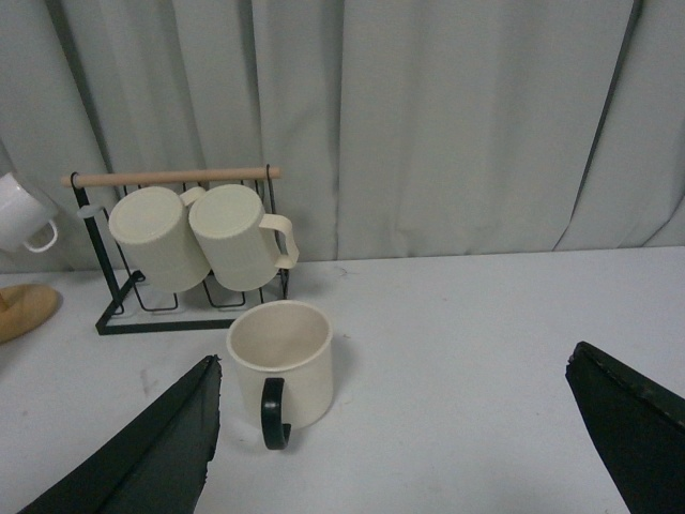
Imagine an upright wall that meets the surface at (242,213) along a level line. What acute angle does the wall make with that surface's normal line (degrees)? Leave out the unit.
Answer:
25
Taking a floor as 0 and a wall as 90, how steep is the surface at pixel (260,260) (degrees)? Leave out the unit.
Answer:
77
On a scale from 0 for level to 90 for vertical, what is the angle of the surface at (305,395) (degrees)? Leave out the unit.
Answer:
86
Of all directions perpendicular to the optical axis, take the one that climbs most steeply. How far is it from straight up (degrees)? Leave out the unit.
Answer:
31
